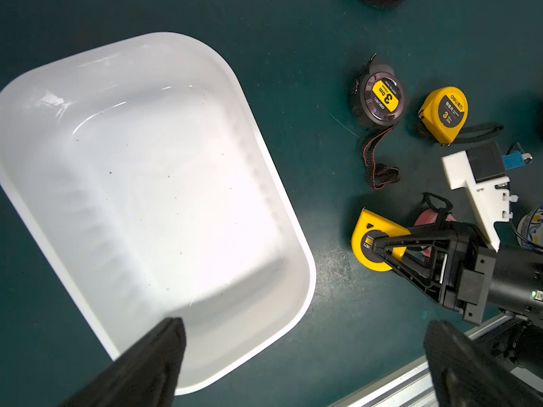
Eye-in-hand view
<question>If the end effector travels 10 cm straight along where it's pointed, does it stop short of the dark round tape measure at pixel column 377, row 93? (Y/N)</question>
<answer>Y</answer>
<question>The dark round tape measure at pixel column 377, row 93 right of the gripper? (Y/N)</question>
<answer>Y</answer>
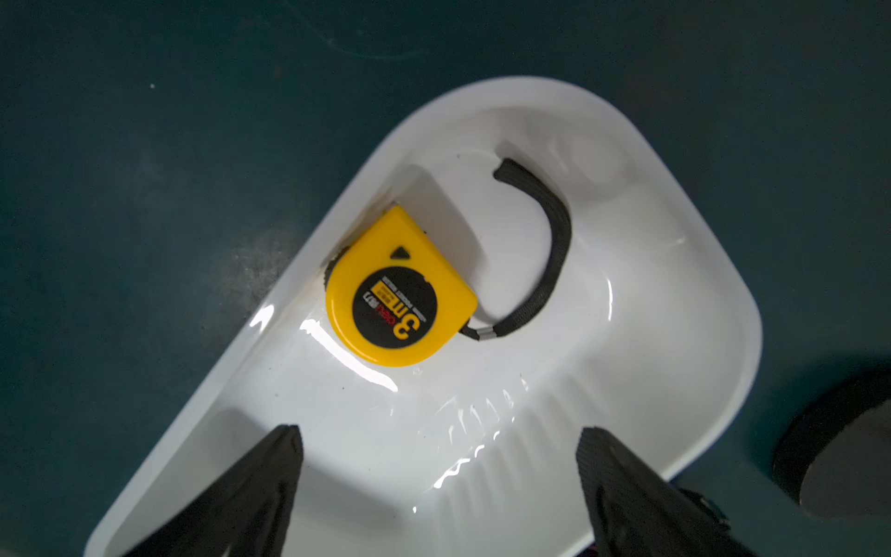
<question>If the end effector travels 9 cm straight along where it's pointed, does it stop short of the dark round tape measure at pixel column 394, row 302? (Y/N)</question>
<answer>N</answer>
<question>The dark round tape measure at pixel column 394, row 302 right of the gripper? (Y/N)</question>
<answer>N</answer>
